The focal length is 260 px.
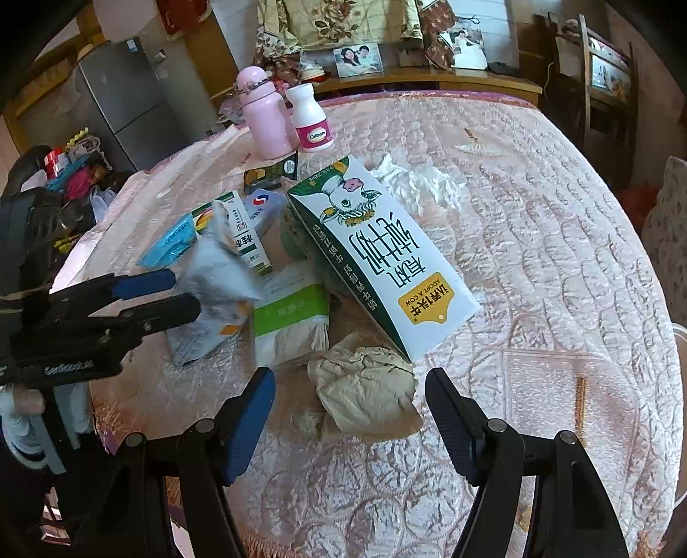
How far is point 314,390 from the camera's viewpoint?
0.15 meters

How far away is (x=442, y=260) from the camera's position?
0.13 meters

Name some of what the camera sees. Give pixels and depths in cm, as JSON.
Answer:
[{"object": "table", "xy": [558, 223], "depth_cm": 17.7}, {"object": "crumpled beige paper wad", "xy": [365, 386], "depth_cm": 10.6}, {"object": "green-and-white tissue packet", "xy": [292, 318], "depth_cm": 16.3}]

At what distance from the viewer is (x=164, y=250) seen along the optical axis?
258mm

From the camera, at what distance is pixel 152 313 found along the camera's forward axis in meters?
0.12

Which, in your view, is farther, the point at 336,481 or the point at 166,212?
the point at 166,212

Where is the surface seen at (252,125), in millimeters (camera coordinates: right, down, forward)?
(-146, -280, 326)

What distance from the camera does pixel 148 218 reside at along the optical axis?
1.366ft

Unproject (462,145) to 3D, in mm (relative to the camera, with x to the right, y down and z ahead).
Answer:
(156, -212, 281)

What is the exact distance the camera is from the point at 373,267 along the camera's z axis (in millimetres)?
128

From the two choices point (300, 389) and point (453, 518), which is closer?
point (453, 518)

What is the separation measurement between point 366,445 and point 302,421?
4.1 cm

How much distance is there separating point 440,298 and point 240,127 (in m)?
0.81

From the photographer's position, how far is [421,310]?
0.12 meters

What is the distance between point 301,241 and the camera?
172 millimetres

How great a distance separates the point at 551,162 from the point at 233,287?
1.288 ft

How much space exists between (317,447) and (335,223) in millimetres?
124

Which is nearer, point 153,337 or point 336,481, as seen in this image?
point 336,481
